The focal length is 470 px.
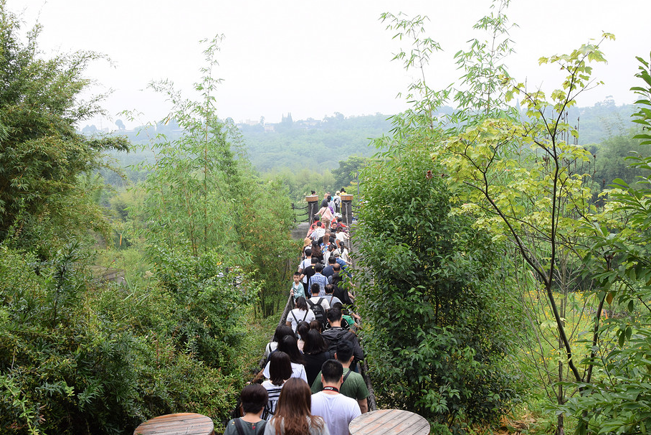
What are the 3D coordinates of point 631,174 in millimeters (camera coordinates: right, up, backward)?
(13981, 1980, -21239)

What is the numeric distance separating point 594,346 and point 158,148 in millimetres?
6923

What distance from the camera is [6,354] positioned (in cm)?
238

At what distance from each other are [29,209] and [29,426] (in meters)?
3.40

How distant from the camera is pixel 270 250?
41.1 feet

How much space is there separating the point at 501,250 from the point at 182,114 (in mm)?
5807

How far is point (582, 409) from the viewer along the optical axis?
1960 mm

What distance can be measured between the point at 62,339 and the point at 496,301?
340 centimetres

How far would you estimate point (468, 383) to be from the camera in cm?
401

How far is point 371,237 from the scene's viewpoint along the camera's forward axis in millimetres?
4184

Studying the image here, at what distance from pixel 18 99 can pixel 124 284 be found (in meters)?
3.00

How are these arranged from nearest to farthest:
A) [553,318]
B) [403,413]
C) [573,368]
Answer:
1. [573,368]
2. [403,413]
3. [553,318]

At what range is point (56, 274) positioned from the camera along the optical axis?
109 inches

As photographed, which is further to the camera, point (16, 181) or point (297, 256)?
point (297, 256)

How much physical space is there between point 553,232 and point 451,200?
1333mm

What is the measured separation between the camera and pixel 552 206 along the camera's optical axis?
297 cm

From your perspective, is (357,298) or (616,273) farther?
(357,298)

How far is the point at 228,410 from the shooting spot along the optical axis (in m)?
4.05

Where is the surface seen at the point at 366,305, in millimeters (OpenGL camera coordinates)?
(388, -825, -4373)

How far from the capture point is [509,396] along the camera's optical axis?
401 centimetres

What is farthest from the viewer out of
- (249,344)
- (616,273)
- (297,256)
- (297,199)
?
(297,199)

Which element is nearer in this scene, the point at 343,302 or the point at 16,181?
the point at 16,181

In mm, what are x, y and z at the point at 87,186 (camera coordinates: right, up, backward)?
(-3527, 460, -6975)
